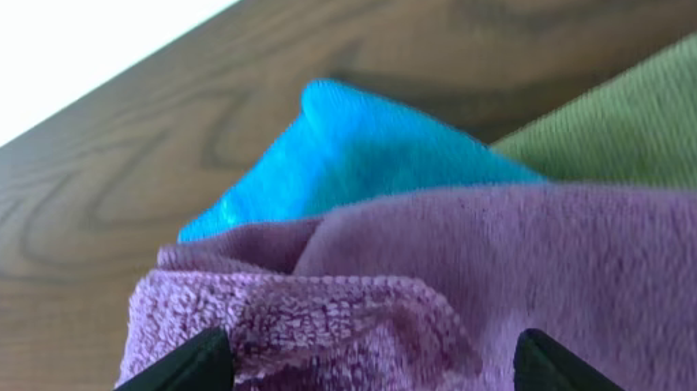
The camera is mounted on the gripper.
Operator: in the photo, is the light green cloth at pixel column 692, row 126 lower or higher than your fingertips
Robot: higher
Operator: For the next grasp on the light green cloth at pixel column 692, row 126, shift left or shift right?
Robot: right
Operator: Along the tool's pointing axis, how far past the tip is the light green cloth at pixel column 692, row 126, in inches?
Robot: 2.0 in
